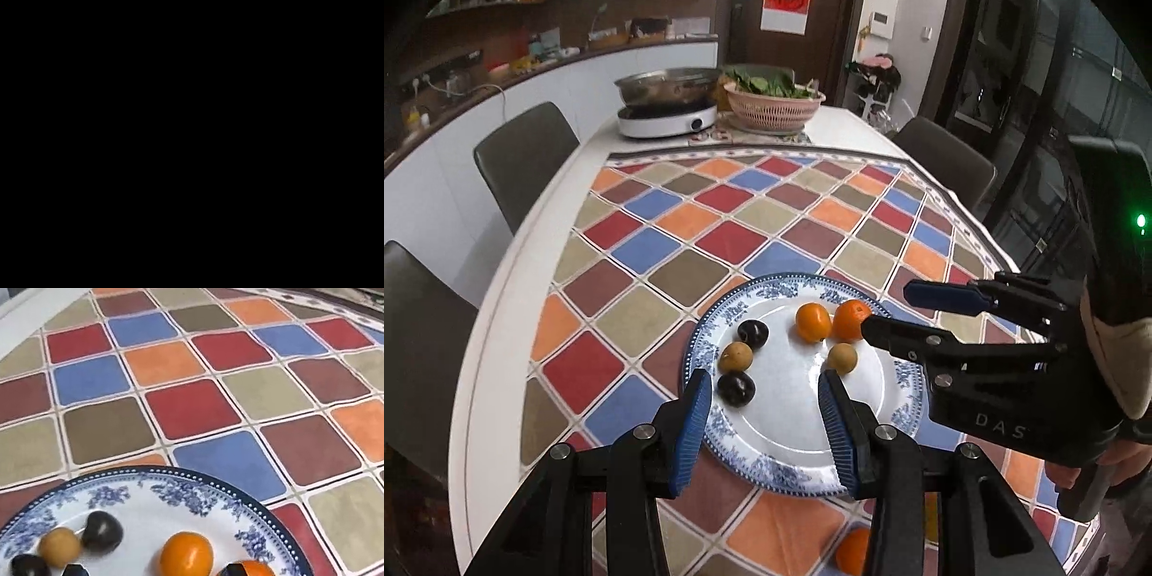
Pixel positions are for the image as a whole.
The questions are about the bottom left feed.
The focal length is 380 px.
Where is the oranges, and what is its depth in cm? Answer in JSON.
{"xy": [187, 561], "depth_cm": 20.8}
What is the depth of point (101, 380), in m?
0.356
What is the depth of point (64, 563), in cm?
22.3
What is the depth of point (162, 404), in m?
0.329
